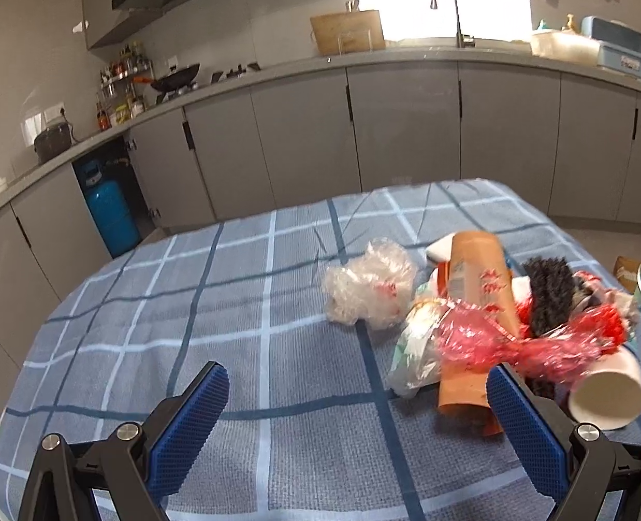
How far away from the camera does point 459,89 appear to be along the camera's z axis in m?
0.998

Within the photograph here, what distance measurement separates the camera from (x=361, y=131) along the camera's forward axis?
121.3 cm

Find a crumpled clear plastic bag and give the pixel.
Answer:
[369, 288]

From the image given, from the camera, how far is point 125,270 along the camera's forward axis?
1.747 ft

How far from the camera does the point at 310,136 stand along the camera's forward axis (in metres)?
1.283

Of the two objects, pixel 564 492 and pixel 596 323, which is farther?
pixel 596 323

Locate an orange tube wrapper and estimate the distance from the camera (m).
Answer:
[481,268], 0.232 m

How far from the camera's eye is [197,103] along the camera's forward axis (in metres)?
1.307

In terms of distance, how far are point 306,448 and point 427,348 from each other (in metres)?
0.123

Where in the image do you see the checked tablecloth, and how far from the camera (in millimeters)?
(263, 340), 333 millimeters

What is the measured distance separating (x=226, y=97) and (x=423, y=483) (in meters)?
1.489

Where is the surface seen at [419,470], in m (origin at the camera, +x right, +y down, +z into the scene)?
(0.068, 0.152, 0.187)

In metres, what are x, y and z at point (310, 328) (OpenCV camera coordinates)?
(-0.011, 0.071, 0.333)

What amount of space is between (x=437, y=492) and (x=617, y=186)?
60.96 inches

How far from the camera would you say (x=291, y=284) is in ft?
1.314

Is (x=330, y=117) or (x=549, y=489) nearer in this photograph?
(x=549, y=489)

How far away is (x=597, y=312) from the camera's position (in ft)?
0.556

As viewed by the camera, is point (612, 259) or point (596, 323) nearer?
point (596, 323)

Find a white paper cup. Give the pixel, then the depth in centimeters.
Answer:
(608,394), 15.1 centimeters

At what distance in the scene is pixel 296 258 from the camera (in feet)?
1.466

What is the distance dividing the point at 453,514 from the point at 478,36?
187.7cm
